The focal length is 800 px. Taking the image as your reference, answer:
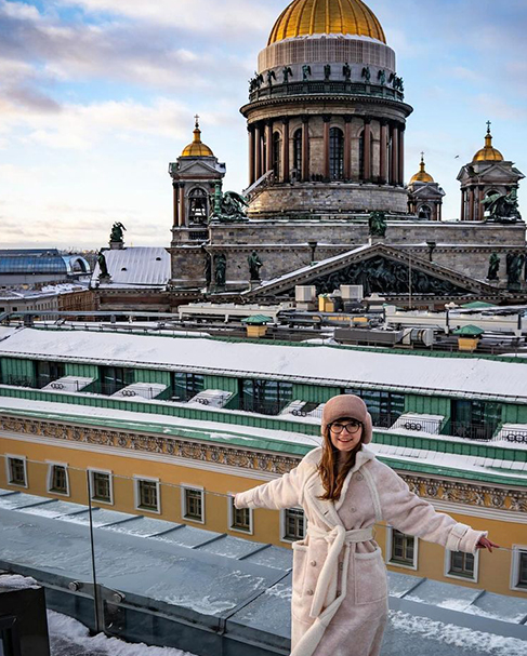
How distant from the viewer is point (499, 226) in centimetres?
4985

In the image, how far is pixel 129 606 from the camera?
5522mm

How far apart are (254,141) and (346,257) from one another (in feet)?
70.1

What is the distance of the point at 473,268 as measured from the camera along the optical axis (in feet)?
162

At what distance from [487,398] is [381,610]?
14255 mm

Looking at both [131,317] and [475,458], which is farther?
[131,317]

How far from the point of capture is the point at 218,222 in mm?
49486

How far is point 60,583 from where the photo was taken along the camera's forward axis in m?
5.88

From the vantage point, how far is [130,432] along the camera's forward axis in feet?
68.2

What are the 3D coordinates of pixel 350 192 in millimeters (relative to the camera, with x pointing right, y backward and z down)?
(6079, -55988, -9482)

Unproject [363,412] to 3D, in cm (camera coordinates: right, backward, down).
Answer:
(54, -431, 46)

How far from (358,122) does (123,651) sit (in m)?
54.9

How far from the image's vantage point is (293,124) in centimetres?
5770

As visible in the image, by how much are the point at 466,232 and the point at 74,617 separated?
4694 cm

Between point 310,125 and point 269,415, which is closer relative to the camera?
point 269,415

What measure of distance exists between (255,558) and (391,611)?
1.35 meters

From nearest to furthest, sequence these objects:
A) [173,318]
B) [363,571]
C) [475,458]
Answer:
[363,571], [475,458], [173,318]

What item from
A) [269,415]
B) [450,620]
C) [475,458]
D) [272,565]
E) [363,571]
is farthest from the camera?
[269,415]

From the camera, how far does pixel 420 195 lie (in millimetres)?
78992

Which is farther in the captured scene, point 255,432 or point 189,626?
point 255,432

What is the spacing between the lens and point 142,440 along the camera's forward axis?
20694mm

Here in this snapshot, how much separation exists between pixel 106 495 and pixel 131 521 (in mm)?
7418

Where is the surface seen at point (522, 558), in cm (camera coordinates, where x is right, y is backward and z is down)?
(495, -1505, 442)
